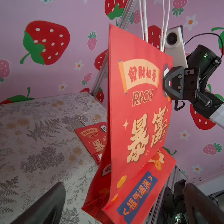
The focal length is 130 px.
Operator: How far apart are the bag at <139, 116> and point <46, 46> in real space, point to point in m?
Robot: 0.55
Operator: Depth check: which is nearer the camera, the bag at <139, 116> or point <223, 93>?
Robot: bag at <139, 116>
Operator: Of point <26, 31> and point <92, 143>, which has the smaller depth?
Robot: point <26, 31>
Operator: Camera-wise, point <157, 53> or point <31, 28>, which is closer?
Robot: point <157, 53>
